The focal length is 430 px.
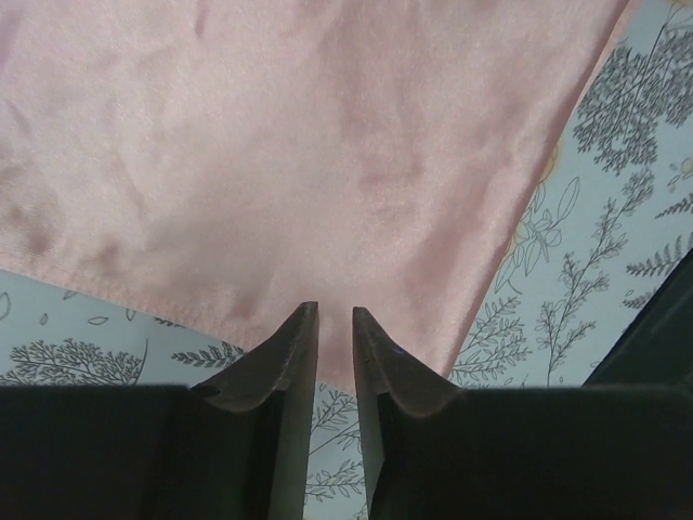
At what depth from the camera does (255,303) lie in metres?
0.174

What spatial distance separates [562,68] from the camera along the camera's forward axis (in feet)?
0.572

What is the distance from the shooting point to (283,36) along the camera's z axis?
0.147 m

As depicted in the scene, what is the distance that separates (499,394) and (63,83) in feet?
0.529

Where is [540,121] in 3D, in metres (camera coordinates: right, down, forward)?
(0.086, -0.060, 0.179)

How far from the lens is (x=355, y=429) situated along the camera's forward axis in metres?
0.206

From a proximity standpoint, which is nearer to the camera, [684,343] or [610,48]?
[610,48]

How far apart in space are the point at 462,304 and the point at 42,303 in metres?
0.172

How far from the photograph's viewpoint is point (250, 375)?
0.278 feet

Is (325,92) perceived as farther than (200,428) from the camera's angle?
Yes

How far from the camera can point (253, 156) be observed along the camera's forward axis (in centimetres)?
15.6

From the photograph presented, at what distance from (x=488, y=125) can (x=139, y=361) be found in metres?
0.172

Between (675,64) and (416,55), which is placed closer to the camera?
(416,55)

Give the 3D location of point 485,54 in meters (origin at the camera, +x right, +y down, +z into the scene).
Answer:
(0.058, -0.082, 0.165)

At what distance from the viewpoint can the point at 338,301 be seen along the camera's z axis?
182 millimetres

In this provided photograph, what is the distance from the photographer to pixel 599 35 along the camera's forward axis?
17.4cm

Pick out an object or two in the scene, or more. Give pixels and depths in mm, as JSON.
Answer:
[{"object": "napkin", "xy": [325, 163], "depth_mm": 163}]

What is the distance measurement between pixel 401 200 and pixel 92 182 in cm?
11.5
